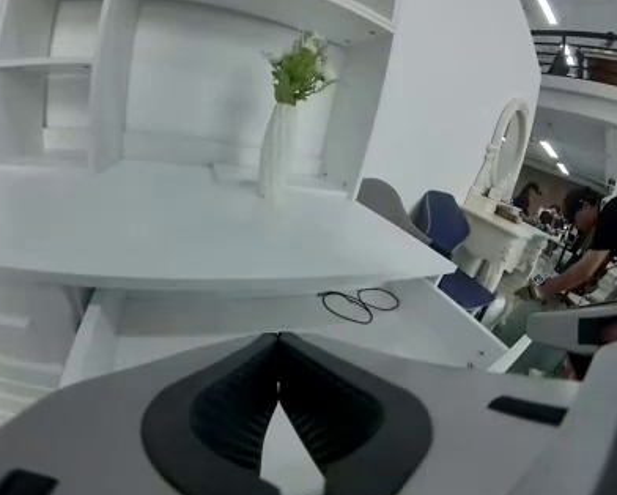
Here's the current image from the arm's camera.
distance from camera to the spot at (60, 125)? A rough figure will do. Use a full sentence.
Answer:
The spot at (60, 125) appears at a camera distance of 42 cm.
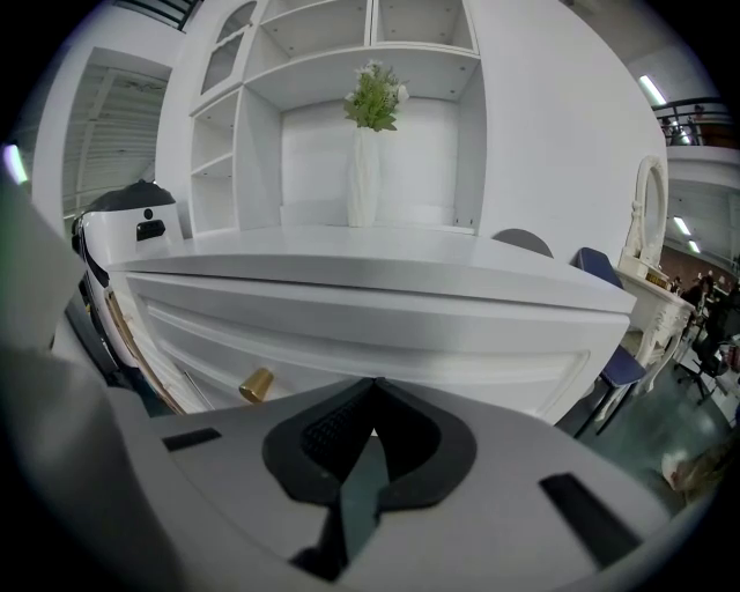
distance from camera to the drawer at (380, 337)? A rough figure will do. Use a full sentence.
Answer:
The drawer at (380, 337) appears at a camera distance of 10 cm.
